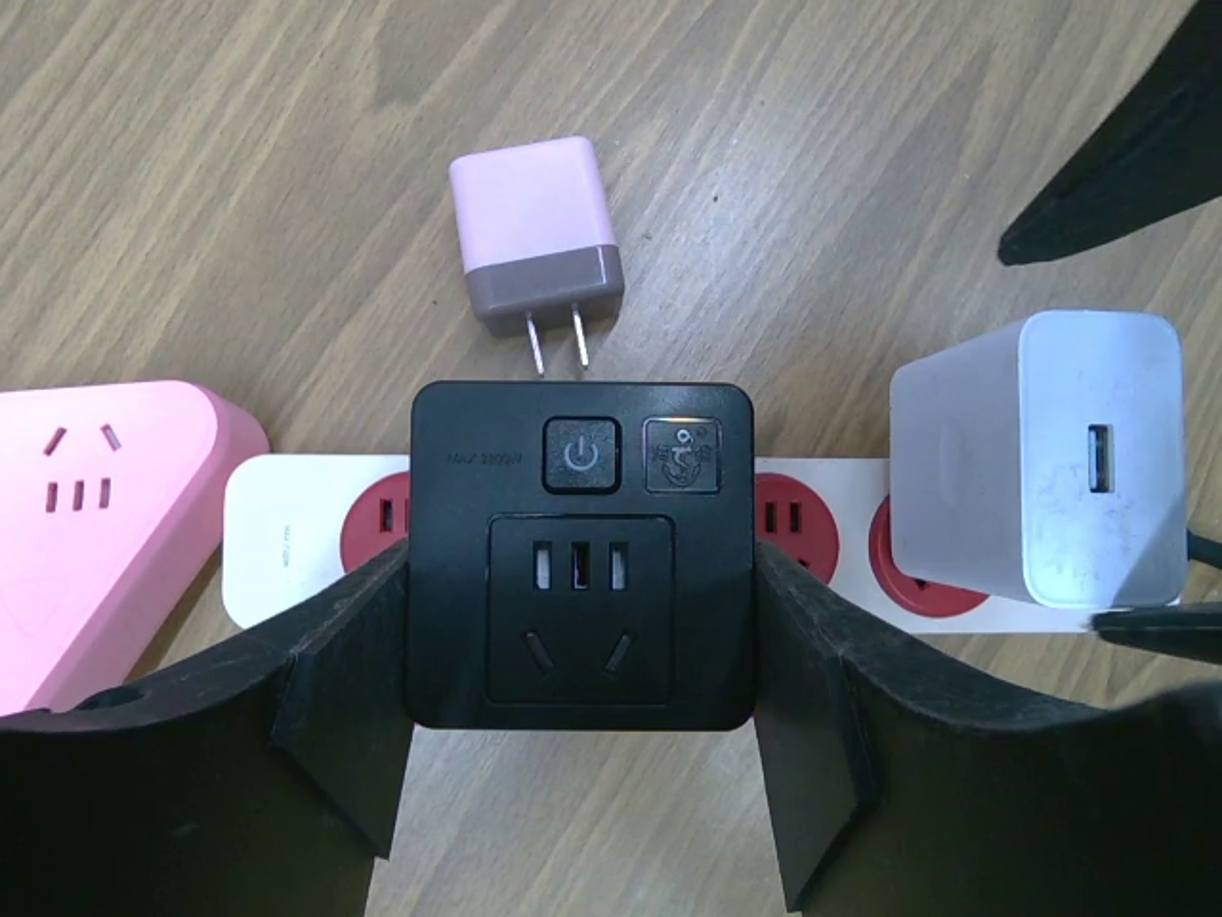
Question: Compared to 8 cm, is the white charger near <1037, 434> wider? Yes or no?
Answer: No

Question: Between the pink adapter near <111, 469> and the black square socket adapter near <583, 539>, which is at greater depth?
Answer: pink adapter

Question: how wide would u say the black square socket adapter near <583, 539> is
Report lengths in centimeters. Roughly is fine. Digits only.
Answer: 6

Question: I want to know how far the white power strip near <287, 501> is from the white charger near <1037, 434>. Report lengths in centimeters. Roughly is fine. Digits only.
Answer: 17

